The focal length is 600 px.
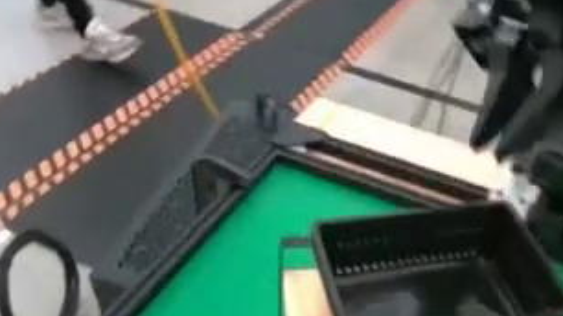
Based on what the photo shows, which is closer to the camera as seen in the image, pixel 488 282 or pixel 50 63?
pixel 488 282

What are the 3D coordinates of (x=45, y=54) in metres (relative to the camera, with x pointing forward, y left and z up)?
(2.675, 0.953, 0.415)

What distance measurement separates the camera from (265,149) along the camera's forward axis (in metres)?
0.813

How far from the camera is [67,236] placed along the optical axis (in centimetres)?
183.0

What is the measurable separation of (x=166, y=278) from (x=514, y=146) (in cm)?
40.8

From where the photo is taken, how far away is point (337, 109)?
0.927 m

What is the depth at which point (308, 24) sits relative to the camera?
2.988 meters

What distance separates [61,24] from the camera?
113.29 inches

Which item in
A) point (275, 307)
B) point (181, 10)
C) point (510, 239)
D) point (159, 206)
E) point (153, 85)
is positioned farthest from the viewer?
point (181, 10)

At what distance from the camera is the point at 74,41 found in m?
2.769

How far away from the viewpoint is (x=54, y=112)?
2.336 m

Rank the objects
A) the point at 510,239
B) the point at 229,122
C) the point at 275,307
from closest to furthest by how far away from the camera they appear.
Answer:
the point at 510,239, the point at 275,307, the point at 229,122

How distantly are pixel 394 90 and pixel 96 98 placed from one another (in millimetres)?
1179

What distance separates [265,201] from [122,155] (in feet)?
4.836

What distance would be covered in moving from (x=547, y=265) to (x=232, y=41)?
2540mm

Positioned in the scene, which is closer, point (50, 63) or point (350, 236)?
point (350, 236)

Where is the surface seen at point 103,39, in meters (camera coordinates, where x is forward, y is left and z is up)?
(2.683, 0.721, 0.482)

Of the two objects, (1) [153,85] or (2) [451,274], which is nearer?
(2) [451,274]

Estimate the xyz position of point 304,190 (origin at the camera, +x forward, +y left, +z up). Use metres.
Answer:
(0.774, -0.032, -0.042)

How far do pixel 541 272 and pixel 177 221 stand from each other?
2.689 feet

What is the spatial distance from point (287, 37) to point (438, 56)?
0.707 meters

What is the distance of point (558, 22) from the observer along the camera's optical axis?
15.21 inches

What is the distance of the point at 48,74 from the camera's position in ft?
8.353
